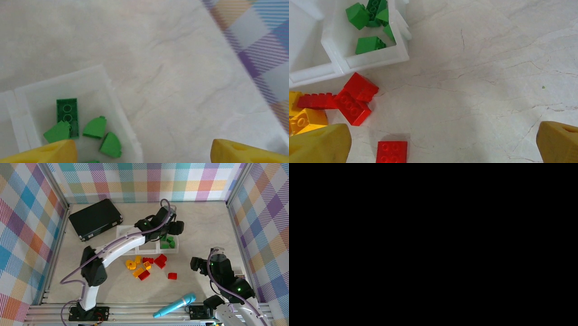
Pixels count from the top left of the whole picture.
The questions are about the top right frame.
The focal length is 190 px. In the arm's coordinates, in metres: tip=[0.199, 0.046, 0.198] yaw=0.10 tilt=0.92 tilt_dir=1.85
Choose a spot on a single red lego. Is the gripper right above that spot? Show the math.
Single red lego: pixel (391, 153)
Spot straight below the gripper: (474, 144)
Offset right in the picture ≈ -0.114 m
Offset up in the picture ≈ -0.011 m
Picture right, in the arm's axes = (cos(yaw), sin(yaw)) = (cos(0.10), sin(0.10)) = (0.995, 0.100)
Picture up, in the arm's axes = (-sin(yaw), cos(yaw)) = (-0.100, 0.995)
Move = offset right · picture right + offset up · picture up = -0.114 · (0.995, 0.100) + (-0.011) · (-0.100, 0.995) = (-0.112, -0.022) m
Target = tip + move = (0.199, 0.046) + (-0.112, -0.022) = (0.087, 0.024) m
Distance to move = √((-0.112)² + (-0.022)²) = 0.114 m
Lined up (within 0.02 m)? 0.114 ≥ 0.02, so no
